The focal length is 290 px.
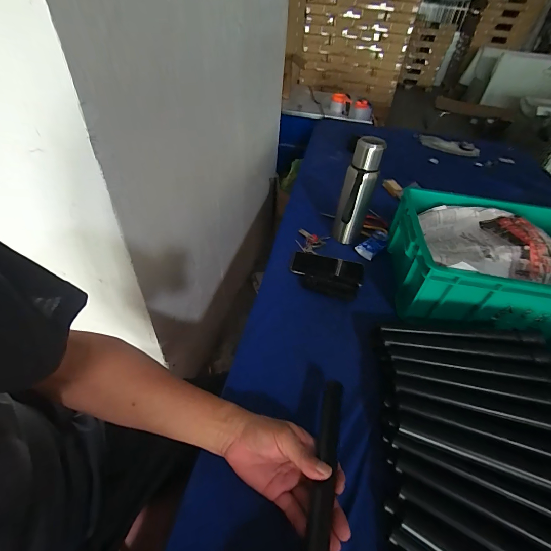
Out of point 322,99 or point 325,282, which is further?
point 322,99

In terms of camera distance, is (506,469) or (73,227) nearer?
(506,469)

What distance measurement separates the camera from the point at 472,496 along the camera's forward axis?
0.336 m

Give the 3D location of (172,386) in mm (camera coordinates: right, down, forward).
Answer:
(-128, 139, 368)

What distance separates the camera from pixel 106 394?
0.342 meters

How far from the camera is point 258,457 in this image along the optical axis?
0.354 metres

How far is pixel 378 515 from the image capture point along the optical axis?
348 mm

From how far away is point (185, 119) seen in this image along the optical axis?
0.724 m

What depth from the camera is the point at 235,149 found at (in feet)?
3.383

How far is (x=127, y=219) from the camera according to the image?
1.947ft

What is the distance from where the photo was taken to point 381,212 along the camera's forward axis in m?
0.982

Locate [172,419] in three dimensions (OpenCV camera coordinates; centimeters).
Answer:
(-12.5, 17.4, 35.7)

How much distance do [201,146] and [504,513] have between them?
3.075ft

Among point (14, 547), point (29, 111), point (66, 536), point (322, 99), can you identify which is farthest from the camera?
point (322, 99)

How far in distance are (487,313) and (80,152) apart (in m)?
0.749

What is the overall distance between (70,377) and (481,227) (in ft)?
2.532

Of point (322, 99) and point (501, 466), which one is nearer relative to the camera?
point (501, 466)

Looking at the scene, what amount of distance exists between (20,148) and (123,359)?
42.6 cm

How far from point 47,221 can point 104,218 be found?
11.8 cm

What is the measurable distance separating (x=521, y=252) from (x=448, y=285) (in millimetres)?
156

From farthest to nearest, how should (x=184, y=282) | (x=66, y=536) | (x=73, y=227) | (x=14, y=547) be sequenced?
(x=184, y=282), (x=73, y=227), (x=66, y=536), (x=14, y=547)

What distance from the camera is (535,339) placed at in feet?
1.489

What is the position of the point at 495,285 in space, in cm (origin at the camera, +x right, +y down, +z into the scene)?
(35.5, 1.7, 47.6)
